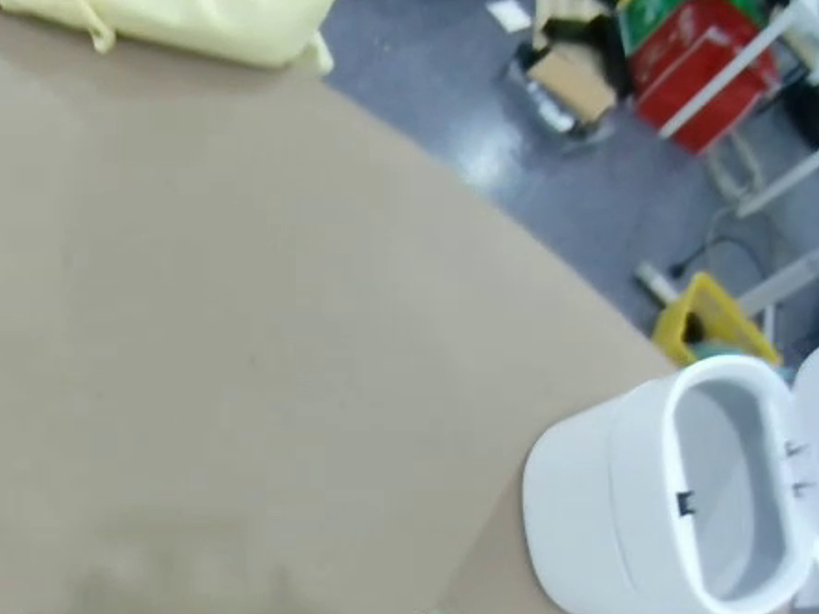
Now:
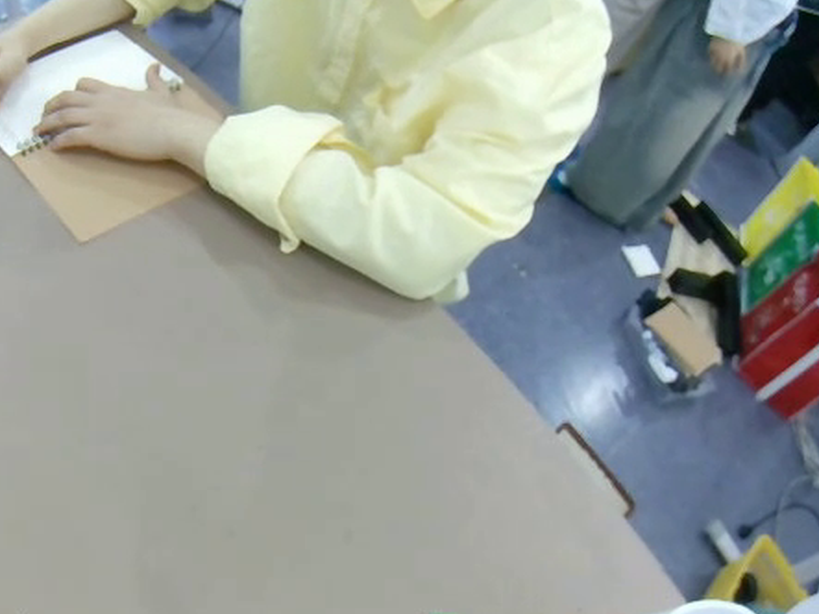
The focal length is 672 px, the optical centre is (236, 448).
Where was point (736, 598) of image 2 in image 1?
[687, 340]
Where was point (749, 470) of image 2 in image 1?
[666, 208]
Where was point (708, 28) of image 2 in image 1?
out of view
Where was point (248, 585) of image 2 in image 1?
[153, 453]
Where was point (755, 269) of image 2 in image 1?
[632, 9]
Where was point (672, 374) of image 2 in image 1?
[567, 122]
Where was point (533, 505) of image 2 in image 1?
[469, 277]
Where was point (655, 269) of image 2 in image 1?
[526, 21]
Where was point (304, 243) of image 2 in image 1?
[121, 34]
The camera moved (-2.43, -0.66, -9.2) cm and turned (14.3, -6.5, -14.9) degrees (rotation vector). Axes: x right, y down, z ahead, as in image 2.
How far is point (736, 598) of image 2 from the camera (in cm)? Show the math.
Match in image 1: (687, 340)
Lens distortion: too large to triangulate
Depth by eye ≈ 133.4 cm
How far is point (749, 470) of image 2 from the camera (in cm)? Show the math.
Match in image 1: (666, 208)
Lens distortion: too large to triangulate
Depth by eye ≈ 163.0 cm
